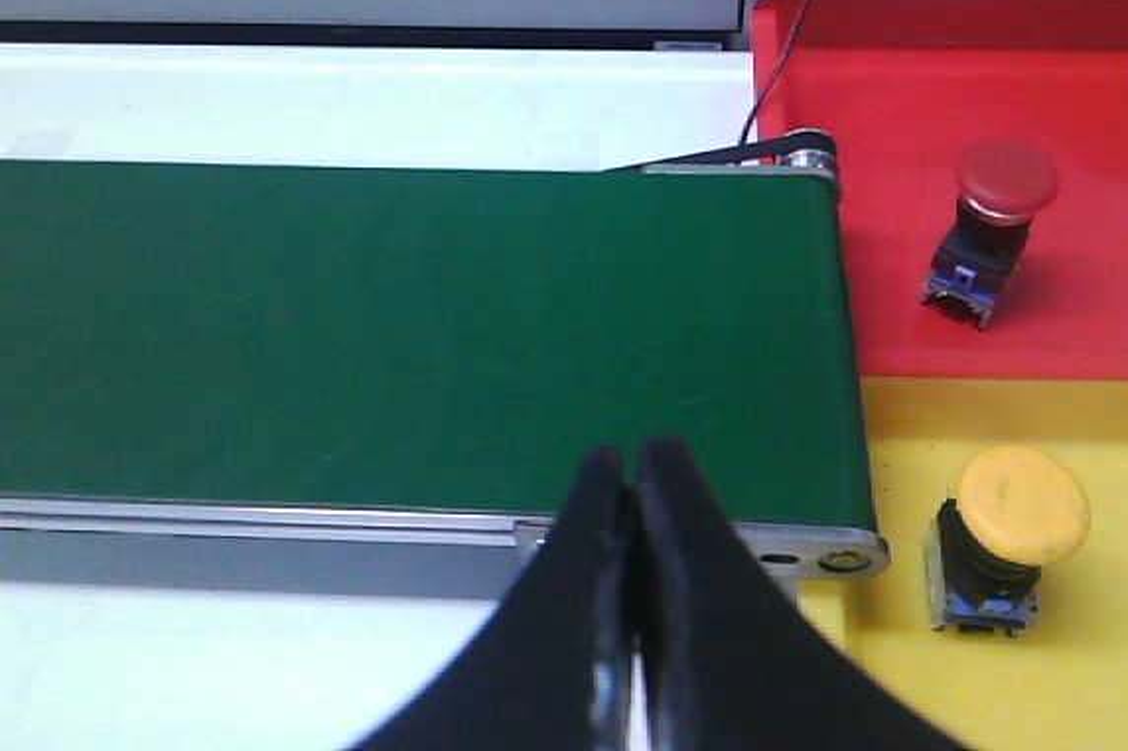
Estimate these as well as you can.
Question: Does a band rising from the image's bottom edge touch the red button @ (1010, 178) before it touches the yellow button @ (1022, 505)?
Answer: no

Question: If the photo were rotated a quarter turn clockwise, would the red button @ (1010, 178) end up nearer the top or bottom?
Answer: bottom

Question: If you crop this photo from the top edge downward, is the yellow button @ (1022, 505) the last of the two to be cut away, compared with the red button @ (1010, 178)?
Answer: yes

